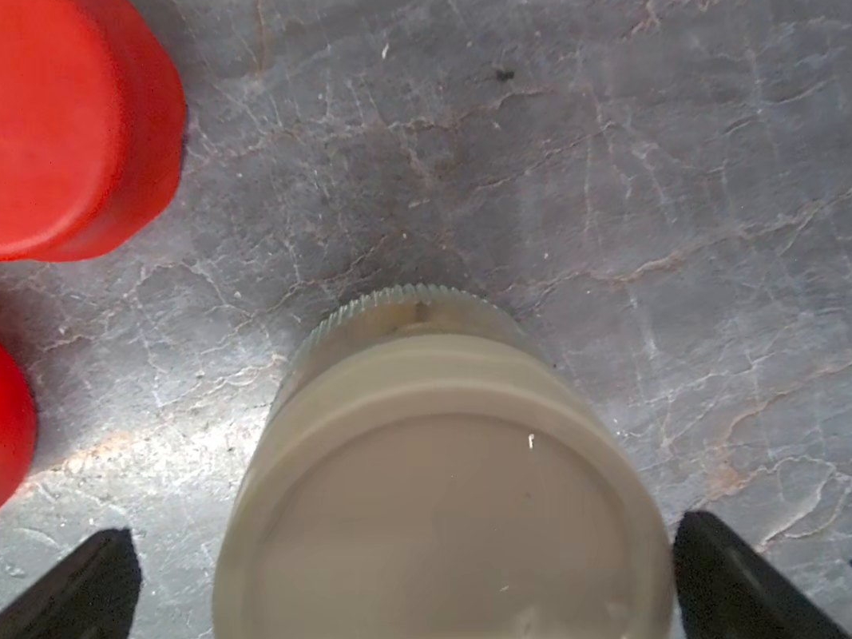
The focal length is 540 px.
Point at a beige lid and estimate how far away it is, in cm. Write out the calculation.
Location: (445, 572)
Edge pixels: (223, 547), (667, 547)
Span in the image = 667 − 223 = 444 px
True span ≈ 7.1 cm
Depth = focal length × true span / span in the image = 540 × 7.1 / 444 = 8.6 cm
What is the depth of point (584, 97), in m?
0.152
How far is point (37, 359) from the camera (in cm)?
15.8
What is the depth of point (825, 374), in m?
0.169
